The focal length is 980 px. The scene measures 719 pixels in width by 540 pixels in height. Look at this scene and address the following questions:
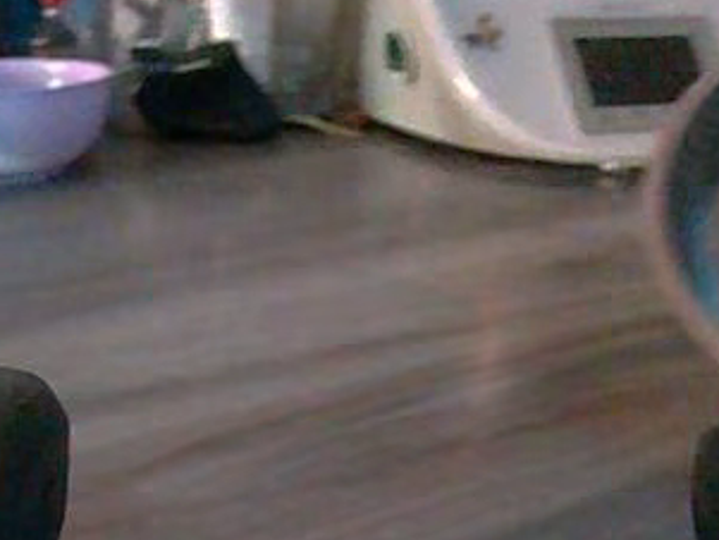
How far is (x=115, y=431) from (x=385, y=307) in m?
0.144

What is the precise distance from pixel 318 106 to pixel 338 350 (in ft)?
1.450

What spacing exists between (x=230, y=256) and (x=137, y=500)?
0.213m

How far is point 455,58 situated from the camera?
1.973 ft

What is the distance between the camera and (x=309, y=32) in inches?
31.04

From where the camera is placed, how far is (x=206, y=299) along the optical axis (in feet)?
1.364

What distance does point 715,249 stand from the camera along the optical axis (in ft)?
0.996

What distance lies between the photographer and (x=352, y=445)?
30.0 cm

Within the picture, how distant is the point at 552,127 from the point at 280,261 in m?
0.219

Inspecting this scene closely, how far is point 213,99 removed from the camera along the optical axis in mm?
700

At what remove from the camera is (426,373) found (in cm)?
35.0

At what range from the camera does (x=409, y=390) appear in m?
0.337

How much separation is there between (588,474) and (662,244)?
7.0 cm

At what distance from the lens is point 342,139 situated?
714 mm

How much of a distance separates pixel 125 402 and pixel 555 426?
0.471ft

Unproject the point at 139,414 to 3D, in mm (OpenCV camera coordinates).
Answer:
(-73, 48, 315)

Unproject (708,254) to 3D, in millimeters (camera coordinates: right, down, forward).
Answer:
(106, -4, 301)

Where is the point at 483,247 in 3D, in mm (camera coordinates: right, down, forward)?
(62, -10, 491)
